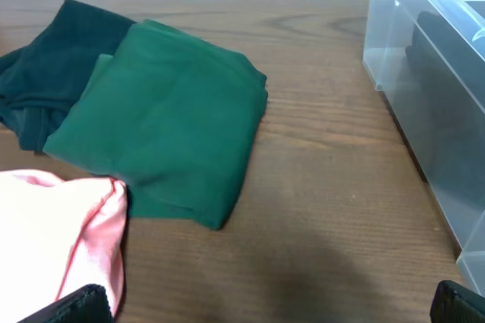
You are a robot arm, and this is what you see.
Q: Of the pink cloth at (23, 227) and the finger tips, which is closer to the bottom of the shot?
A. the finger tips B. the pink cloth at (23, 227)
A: A
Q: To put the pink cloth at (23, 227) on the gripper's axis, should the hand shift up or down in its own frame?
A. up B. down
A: B
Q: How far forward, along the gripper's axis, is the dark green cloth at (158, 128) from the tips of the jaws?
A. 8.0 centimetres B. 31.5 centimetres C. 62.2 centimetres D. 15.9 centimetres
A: D
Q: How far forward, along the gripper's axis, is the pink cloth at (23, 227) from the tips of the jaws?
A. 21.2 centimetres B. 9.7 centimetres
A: B
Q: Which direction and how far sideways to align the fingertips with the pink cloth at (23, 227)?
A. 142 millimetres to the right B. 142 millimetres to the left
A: B
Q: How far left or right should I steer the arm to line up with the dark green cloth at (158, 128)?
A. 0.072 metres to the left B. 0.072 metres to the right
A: A
